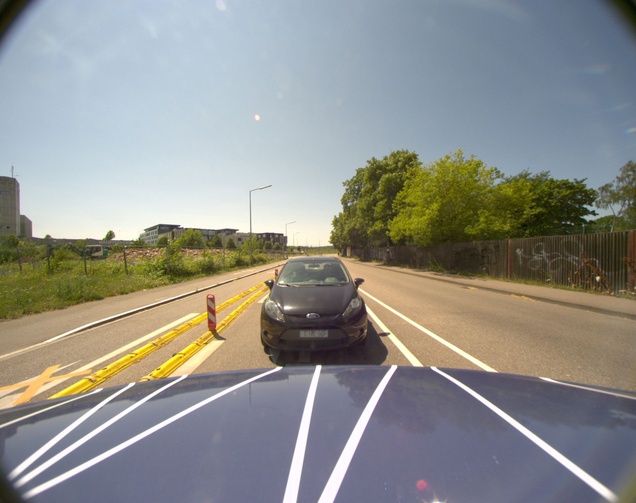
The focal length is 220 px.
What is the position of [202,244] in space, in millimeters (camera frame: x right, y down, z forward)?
(-33542, -2890, 64204)

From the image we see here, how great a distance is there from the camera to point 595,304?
6.62 m

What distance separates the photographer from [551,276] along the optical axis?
29.7 feet

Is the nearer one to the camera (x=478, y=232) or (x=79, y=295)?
(x=79, y=295)

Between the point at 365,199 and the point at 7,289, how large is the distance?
24.8 m

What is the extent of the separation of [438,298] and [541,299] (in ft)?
10.4

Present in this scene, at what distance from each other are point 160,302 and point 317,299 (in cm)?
700

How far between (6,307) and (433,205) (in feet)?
62.6

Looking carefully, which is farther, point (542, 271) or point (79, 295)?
point (542, 271)

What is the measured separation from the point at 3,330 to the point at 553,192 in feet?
233

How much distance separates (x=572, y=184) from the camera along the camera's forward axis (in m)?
45.5

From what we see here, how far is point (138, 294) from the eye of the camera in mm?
9095

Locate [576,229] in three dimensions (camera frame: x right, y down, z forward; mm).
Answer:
(50107, -4836, 43593)

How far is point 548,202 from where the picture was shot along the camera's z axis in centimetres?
4662

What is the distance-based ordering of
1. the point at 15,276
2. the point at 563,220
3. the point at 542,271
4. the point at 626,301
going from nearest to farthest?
the point at 626,301, the point at 542,271, the point at 15,276, the point at 563,220

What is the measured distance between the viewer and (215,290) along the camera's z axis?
1047cm

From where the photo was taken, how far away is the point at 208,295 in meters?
9.26

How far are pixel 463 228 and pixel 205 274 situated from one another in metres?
17.2

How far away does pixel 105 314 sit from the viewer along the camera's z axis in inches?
247

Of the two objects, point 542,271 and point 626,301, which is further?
point 542,271

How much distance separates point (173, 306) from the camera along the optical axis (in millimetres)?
7472

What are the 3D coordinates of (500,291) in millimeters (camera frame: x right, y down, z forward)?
(7230, 1504, 8910)

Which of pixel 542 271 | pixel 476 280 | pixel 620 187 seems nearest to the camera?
pixel 542 271
